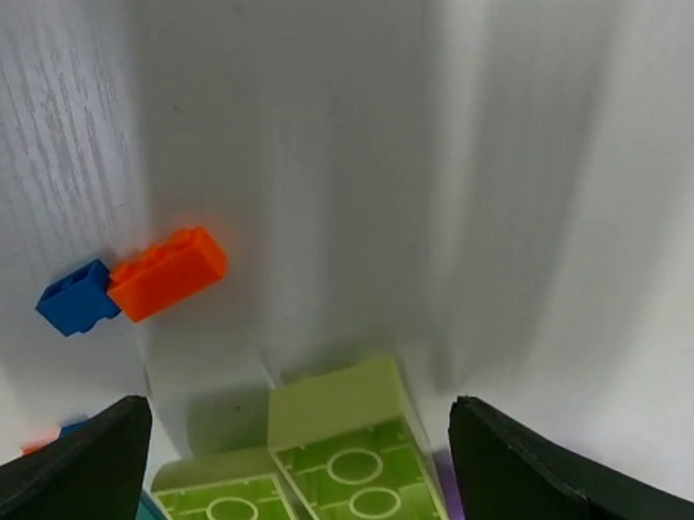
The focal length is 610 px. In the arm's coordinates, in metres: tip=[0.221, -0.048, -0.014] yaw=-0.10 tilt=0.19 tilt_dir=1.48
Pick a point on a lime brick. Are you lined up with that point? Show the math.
Lime brick: at (226, 505)
Going straight down, the gripper lands at: (296, 412)
Error right in the image ≈ -0.018 m
Error up in the image ≈ -0.022 m
Image right, in the arm's axes = (cos(yaw), sin(yaw)) = (cos(-0.10), sin(-0.10)) = (0.995, -0.100)
Image up, in the arm's axes = (-sin(yaw), cos(yaw)) = (0.100, 0.995)
Move = error right · image right + error up · image up = -0.018 · (0.995, -0.100) + (-0.022) · (0.100, 0.995) = (-0.020, -0.020) m
Goal = tip + move = (0.221, -0.048) + (-0.020, -0.020) = (0.201, -0.068) m
Length of the move = √((-0.020)² + (-0.020)²) = 0.028 m
Lined up (within 0.02 m)? 0.028 ≥ 0.02, so no
